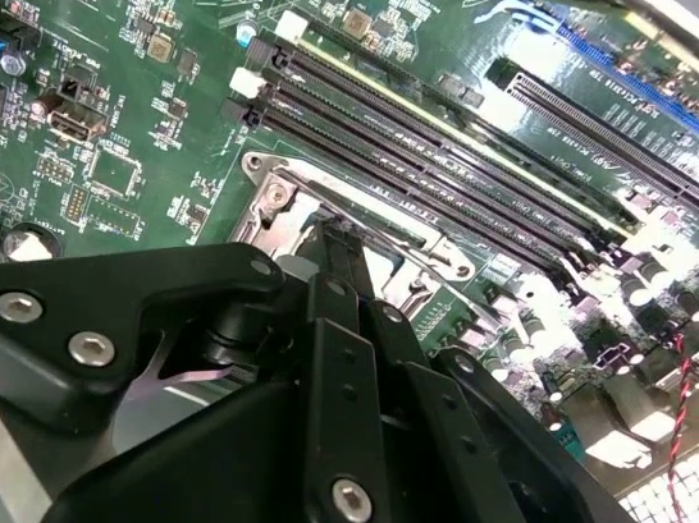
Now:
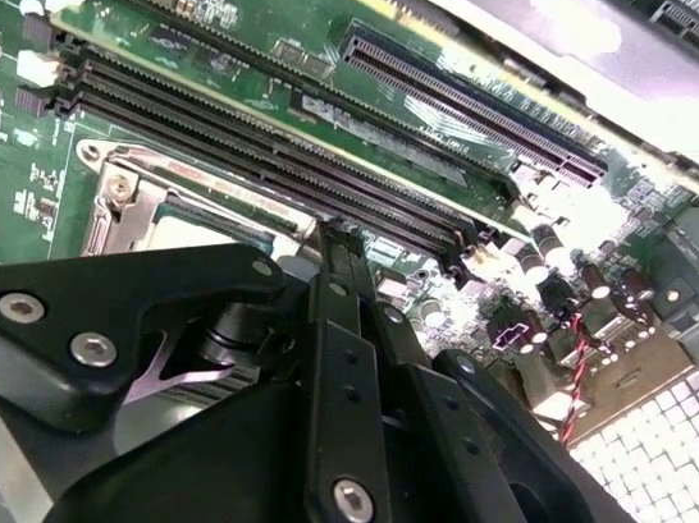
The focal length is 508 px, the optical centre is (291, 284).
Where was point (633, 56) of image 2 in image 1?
out of view
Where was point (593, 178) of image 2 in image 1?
out of view
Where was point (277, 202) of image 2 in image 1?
[411, 218]
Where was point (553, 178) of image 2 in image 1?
[664, 207]
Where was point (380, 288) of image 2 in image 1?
[494, 304]
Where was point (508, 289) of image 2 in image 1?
[606, 313]
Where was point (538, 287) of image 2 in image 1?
[635, 311]
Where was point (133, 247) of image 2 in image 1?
[275, 253]
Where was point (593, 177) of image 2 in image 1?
out of view
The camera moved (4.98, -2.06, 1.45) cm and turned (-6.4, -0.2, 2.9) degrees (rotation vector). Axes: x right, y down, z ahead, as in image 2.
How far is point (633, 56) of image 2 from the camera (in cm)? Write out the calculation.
Same point in image 1: out of view, so can't triangulate
Depth ≈ 7.5 cm
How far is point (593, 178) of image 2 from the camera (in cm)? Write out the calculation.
Same point in image 1: out of view, so can't triangulate
Depth ≈ 15.5 cm
